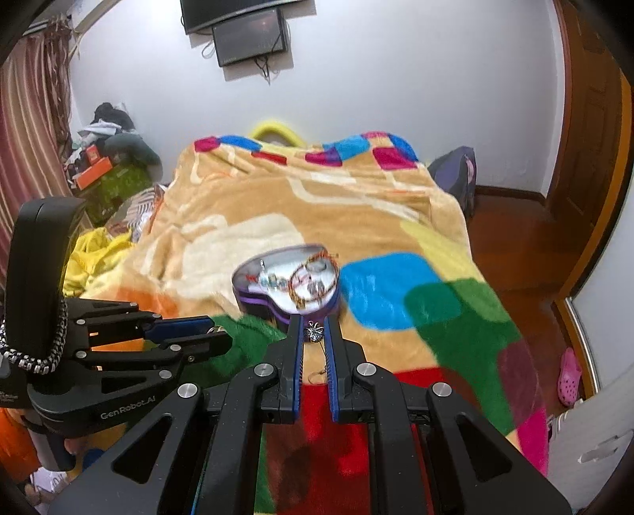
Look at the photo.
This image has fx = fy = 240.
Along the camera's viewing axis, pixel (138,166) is 140.1 centimetres out.
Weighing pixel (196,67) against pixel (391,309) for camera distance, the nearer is pixel (391,309).
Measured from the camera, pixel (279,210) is 35.2 centimetres away.
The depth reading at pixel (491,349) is 16.2 centimetres.
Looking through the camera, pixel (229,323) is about 22.2 centimetres away.
